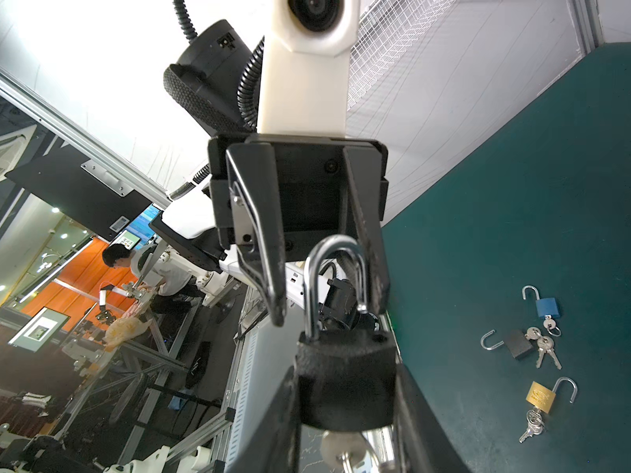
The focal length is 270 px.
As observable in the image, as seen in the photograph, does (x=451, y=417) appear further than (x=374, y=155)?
Yes

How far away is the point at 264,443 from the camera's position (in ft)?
0.214

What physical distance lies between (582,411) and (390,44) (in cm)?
66.7

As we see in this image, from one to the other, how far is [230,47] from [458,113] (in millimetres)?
644

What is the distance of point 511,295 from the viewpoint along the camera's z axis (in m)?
0.391

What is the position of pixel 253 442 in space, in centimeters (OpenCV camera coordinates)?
(-1.4, 4.5, 6.5)

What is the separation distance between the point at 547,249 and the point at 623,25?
0.531 meters

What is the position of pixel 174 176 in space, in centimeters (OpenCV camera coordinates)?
(-35.7, -14.7, 73.3)

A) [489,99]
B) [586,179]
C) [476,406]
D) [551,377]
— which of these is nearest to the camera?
[551,377]

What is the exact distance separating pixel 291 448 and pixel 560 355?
0.406m

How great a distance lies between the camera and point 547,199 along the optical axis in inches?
16.91

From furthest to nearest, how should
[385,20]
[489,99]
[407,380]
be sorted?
[489,99]
[385,20]
[407,380]

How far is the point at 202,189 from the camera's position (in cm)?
31.7

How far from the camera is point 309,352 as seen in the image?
87 mm

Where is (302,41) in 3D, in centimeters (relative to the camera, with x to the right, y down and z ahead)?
(-0.5, -8.2, 11.9)

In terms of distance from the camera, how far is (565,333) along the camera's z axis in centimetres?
31.5

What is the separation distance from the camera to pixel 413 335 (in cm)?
48.5

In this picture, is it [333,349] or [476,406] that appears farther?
[476,406]

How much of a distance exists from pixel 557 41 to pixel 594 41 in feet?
0.271

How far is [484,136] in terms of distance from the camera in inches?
26.20

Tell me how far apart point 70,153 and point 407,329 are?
93.0cm

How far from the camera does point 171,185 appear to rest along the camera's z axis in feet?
2.443

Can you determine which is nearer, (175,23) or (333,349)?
(333,349)
